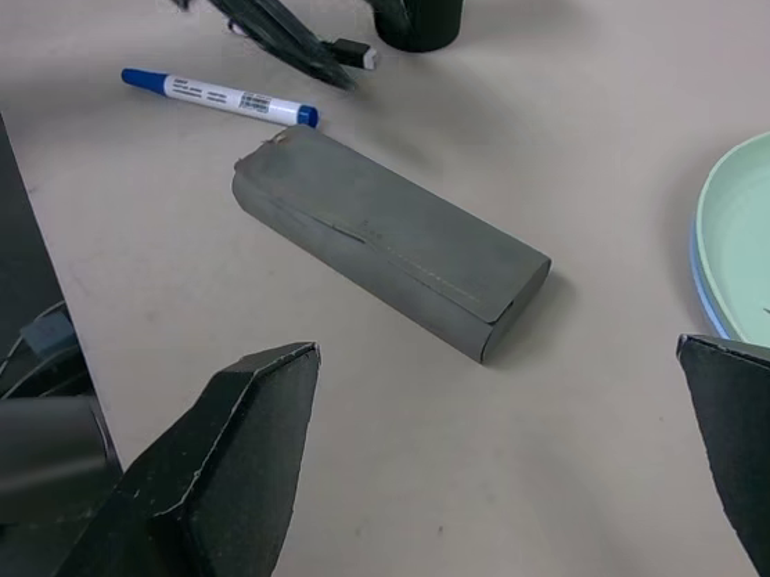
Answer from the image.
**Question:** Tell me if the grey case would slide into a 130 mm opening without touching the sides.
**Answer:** Yep.

